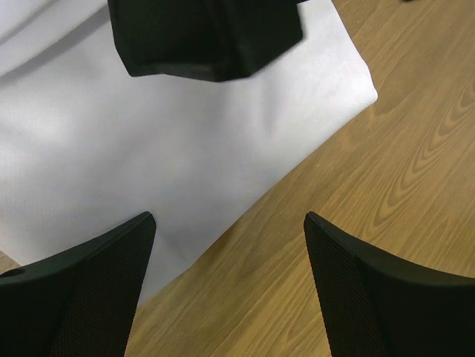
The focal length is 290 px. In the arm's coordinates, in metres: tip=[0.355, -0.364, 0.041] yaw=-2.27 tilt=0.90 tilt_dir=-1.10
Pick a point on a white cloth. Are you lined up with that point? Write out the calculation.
White cloth: at (102, 146)
Where the gripper would land if lowered vertically: (220, 215)
Error right in the image ≈ -0.056 m
Error up in the image ≈ 0.036 m
Image right, in the arm's axes = (cos(yaw), sin(yaw)) = (cos(-2.27), sin(-2.27)) = (-0.644, -0.765)
Image up, in the arm's axes = (-sin(yaw), cos(yaw)) = (0.765, -0.644)
Move = error right × image right + error up × image up = -0.056 × (-0.644, -0.765) + 0.036 × (0.765, -0.644) = (0.064, 0.020) m
Goal = tip + move = (0.355, -0.364) + (0.064, 0.020) = (0.419, -0.344) m
Distance to move = √(0.064² + 0.020²) = 0.067 m
Lined up (within 0.02 m)? 0.067 ≥ 0.02, so no
